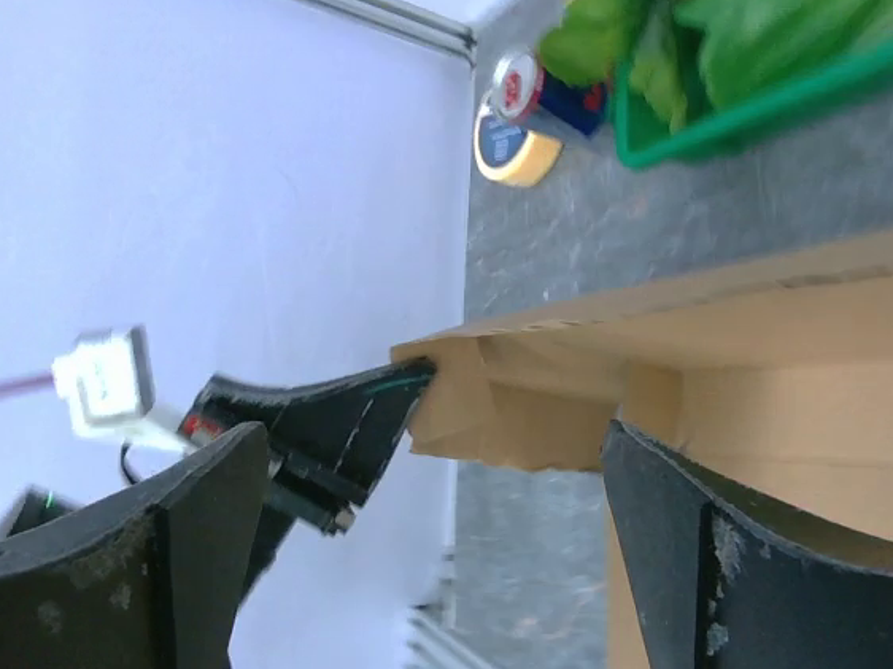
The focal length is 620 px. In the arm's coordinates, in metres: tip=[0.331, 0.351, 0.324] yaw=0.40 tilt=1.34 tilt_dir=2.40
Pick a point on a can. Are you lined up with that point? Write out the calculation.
Can: pixel (528, 94)
Going straight down, the gripper lands: right of the image
Gap right in the image ≈ -0.161 m
Gap up in the image ≈ 0.251 m
Image right, in the arm's axes = (cos(yaw), sin(yaw)) = (cos(0.40), sin(0.40)) = (0.921, 0.389)
Image up, in the arm's axes = (-sin(yaw), cos(yaw)) = (-0.389, 0.921)
Move = gap right × image right + gap up × image up = -0.161 × (0.921, 0.389) + 0.251 × (-0.389, 0.921) = (-0.246, 0.169) m
Target = tip + move = (0.331, 0.351) + (-0.246, 0.169) = (0.085, 0.520) m
Distance to move = √((-0.246)² + 0.169²) = 0.298 m
Lined up (within 0.02 m)? 0.298 ≥ 0.02, so no
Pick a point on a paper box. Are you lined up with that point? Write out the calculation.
Paper box: pixel (796, 372)
Going straight down, the gripper lands: right of the image
Gap right in the image ≈ -0.085 m
Gap up in the image ≈ 0.059 m
Image right, in the arm's axes = (cos(yaw), sin(yaw)) = (cos(0.40), sin(0.40)) = (0.921, 0.389)
Image up, in the arm's axes = (-sin(yaw), cos(yaw)) = (-0.389, 0.921)
Move = gap right × image right + gap up × image up = -0.085 × (0.921, 0.389) + 0.059 × (-0.389, 0.921) = (-0.101, 0.021) m
Target = tip + move = (0.331, 0.351) + (-0.101, 0.021) = (0.230, 0.372) m
Distance to move = √((-0.101)² + 0.021²) = 0.103 m
Lined up (within 0.02 m)? 0.103 ≥ 0.02, so no
